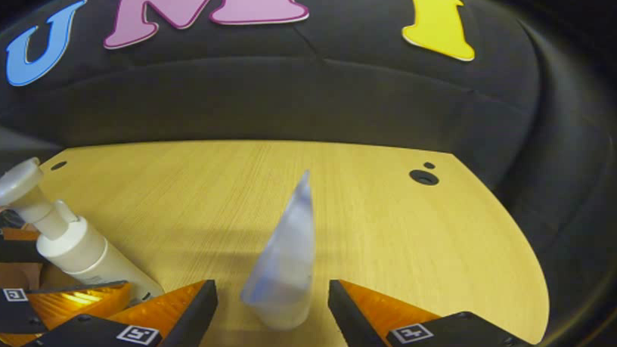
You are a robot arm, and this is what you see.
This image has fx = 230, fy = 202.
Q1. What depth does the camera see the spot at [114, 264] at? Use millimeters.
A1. 98 mm

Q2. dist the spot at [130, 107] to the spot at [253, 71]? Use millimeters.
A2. 308 mm

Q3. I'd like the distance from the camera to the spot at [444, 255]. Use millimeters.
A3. 228 mm

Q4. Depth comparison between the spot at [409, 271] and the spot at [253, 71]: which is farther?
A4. the spot at [253, 71]

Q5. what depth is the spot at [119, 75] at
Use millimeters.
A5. 315 mm

